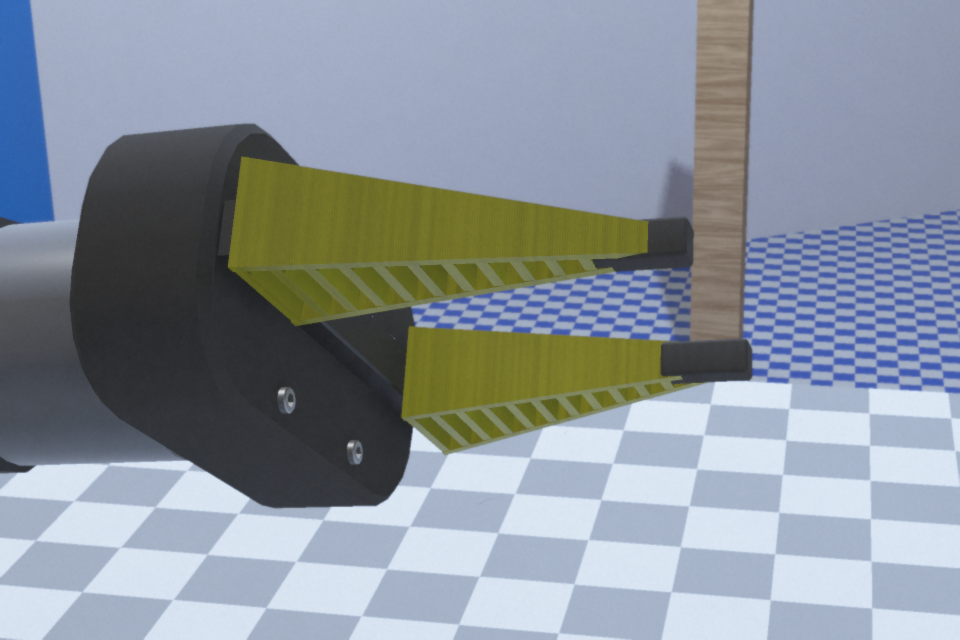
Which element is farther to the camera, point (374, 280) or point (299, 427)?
point (299, 427)

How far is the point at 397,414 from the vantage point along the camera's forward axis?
374 mm

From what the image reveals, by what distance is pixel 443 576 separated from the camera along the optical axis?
55.5 centimetres

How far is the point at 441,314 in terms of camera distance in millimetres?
3146

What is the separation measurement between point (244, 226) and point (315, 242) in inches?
0.49

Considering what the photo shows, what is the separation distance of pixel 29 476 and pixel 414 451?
143mm

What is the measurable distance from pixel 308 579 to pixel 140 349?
270 millimetres

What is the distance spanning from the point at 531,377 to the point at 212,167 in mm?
88

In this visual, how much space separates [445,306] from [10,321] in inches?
112.35

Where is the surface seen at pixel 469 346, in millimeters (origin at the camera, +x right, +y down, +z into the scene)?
(-2, 6, 360)

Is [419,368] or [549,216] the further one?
[419,368]

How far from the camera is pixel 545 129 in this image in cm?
329.5

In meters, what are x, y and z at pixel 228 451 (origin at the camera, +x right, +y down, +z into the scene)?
(-0.048, 0.025, 0.327)

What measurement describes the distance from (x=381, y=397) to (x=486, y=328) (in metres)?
2.708

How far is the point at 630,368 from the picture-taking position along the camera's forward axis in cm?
34.7

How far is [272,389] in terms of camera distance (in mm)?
314

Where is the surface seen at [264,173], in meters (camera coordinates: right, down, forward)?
(-0.037, -0.025, 0.292)

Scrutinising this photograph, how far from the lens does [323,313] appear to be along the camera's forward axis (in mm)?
306

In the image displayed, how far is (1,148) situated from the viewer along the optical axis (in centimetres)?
196.9

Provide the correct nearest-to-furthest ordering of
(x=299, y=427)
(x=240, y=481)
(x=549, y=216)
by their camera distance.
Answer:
1. (x=549, y=216)
2. (x=299, y=427)
3. (x=240, y=481)

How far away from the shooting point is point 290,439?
32.2 cm

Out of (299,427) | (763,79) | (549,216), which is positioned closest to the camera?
(549,216)
